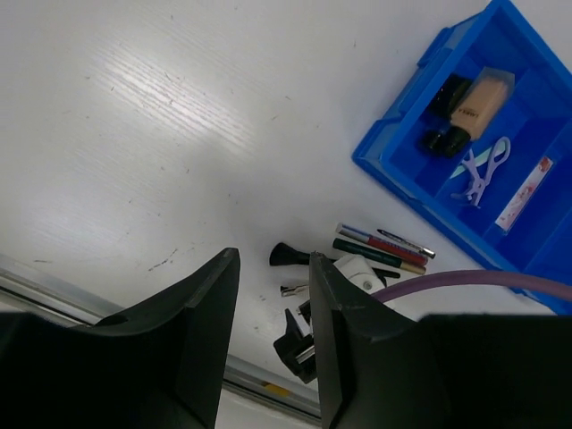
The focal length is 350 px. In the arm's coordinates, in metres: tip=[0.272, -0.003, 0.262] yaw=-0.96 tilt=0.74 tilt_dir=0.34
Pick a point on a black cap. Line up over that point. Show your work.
Black cap: pixel (458, 138)
Spot straight below the gripper: (229, 193)
Offset right in the image ≈ 0.232 m
Offset up in the image ≈ 0.061 m
Image right, in the arm's axes = (cos(yaw), sin(yaw)) = (cos(-0.96), sin(-0.96)) = (0.574, -0.819)
Image up, in the arm's axes = (-sin(yaw), cos(yaw)) = (0.819, 0.574)
Move = offset right × image right + offset up × image up = 0.232 × (0.574, -0.819) + 0.061 × (0.819, 0.574) = (0.183, -0.155) m
New position = tip + move = (0.272, -0.003) + (0.183, -0.155) = (0.455, -0.158) m
Length of the move = √(0.183² + (-0.155)²) = 0.240 m
Lined up before moving (within 0.02 m)? 0.240 ≥ 0.02, so no
